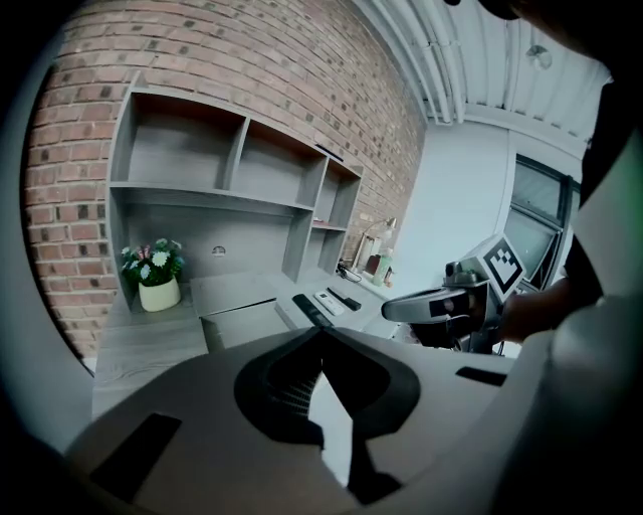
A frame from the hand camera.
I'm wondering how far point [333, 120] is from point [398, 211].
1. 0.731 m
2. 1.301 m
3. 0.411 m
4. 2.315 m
2
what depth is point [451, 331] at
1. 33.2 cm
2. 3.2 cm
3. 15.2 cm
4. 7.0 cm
3
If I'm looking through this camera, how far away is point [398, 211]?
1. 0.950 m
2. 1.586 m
2
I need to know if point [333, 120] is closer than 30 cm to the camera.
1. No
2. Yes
1
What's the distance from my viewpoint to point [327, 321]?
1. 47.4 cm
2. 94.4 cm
1
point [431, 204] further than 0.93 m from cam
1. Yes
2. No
1
